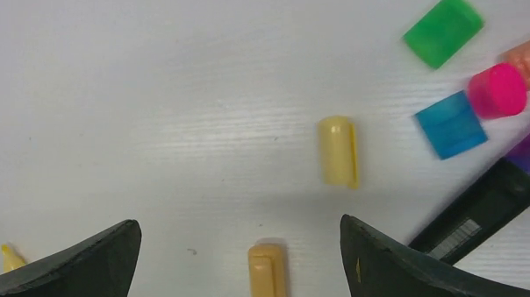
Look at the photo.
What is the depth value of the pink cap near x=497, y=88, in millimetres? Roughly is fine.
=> 161 mm.
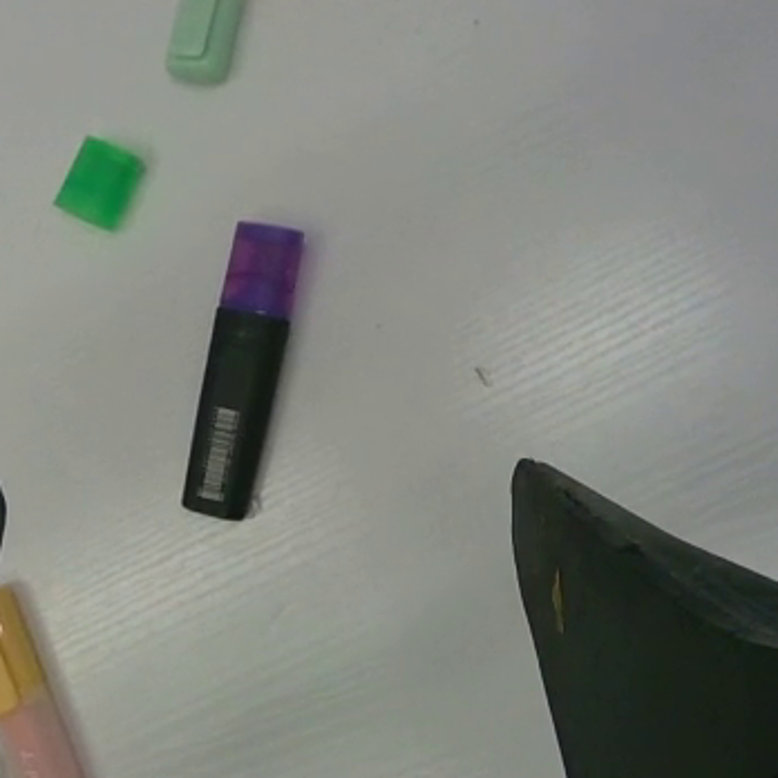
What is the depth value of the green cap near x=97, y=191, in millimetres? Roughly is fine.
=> 334 mm.
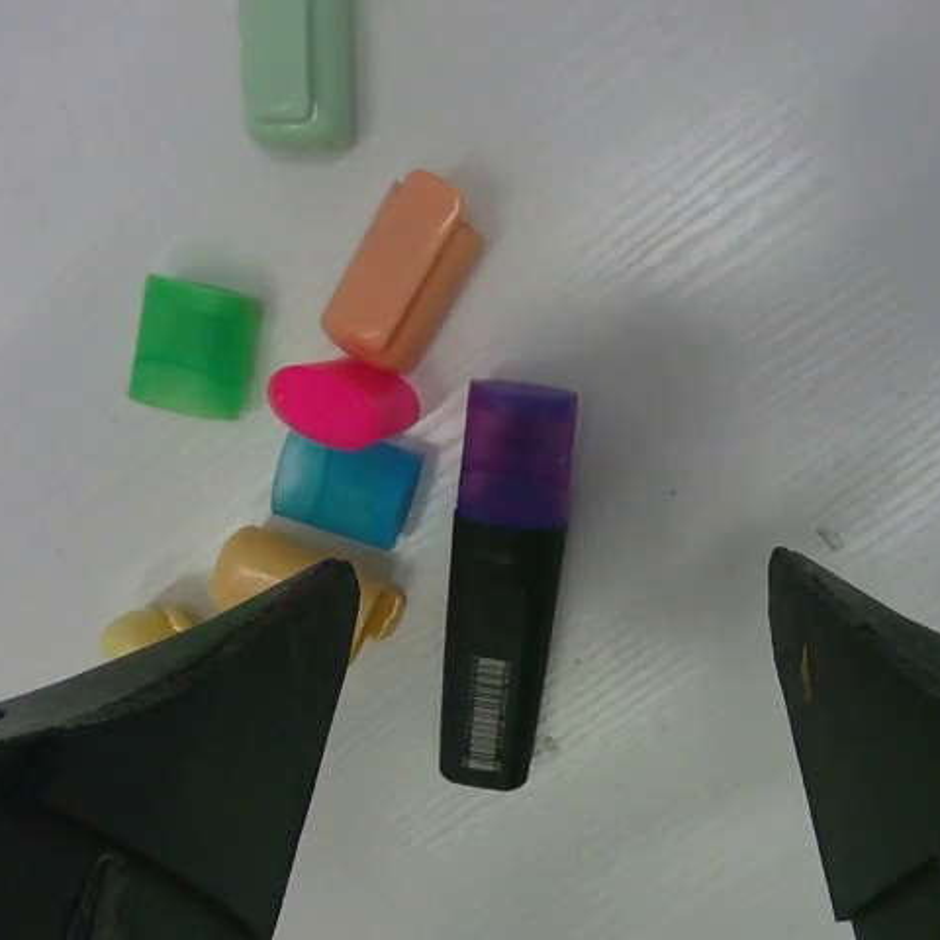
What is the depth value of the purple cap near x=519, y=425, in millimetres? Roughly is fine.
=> 177 mm.
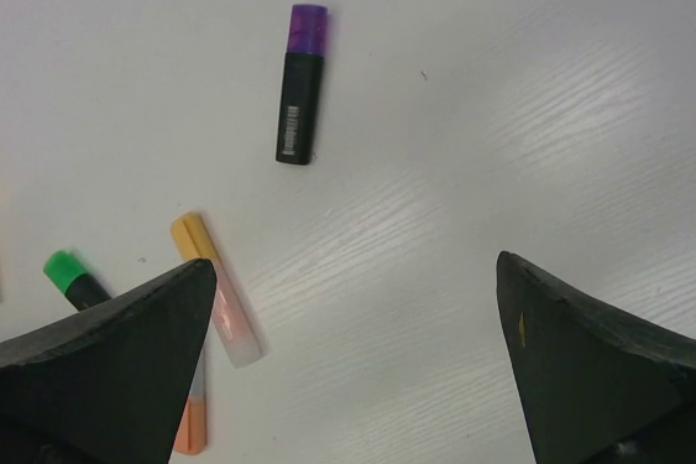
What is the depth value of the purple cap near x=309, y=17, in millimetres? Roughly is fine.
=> 315 mm.
